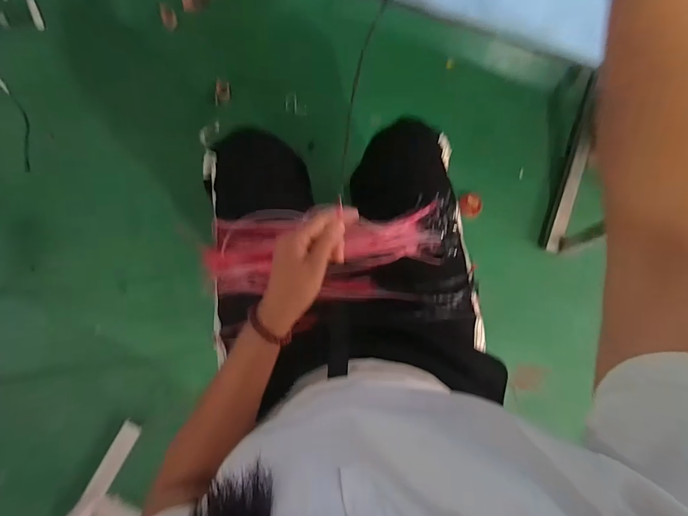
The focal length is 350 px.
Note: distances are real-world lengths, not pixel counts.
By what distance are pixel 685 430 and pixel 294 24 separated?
45.31 inches

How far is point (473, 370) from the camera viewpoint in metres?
0.46

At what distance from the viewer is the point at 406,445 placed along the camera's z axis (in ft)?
0.83

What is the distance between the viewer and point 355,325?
1.558ft

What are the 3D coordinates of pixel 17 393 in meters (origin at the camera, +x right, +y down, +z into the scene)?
(-1.257, 0.521, 1.365)

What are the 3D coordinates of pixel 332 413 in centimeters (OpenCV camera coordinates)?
(-1.0, 12.9, 29.3)

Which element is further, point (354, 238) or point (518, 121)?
point (518, 121)

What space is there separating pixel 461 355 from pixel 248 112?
937mm

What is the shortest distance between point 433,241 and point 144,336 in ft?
3.17

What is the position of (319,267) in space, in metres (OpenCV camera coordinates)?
(-0.025, 0.010, 0.364)

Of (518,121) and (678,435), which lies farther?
(518,121)

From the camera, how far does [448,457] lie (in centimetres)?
23.8

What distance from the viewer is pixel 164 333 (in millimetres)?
1073

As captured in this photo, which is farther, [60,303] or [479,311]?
[60,303]

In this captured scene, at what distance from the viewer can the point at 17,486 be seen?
1.43 meters

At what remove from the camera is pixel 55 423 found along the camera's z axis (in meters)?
1.48

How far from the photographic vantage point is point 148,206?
42.47 inches

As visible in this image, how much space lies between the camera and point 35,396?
141.6cm

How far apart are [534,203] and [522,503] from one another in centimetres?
95.9

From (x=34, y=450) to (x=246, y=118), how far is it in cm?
160.4

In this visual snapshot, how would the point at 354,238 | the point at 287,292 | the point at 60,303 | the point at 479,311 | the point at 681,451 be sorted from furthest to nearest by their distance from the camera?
the point at 60,303
the point at 479,311
the point at 354,238
the point at 287,292
the point at 681,451

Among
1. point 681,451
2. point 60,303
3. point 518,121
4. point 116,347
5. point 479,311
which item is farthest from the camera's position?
point 60,303

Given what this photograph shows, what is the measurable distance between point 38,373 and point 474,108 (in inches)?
73.89
